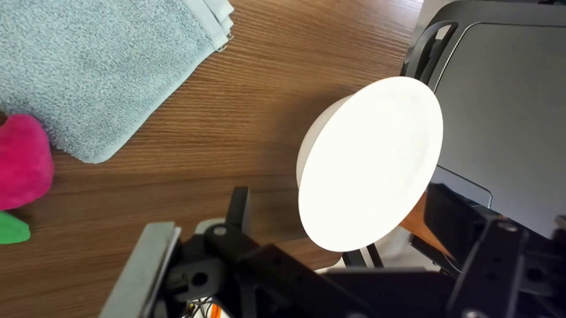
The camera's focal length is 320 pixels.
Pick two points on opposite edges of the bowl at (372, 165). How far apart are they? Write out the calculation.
Real size ≈ 19.7 cm
Edge pixels: (307, 234), (426, 86)
Size in pixels = √((426 - 307)² + (234 - 86)²) = 190 px
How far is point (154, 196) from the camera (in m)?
0.31
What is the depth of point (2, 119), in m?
0.22
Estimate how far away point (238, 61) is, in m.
0.30
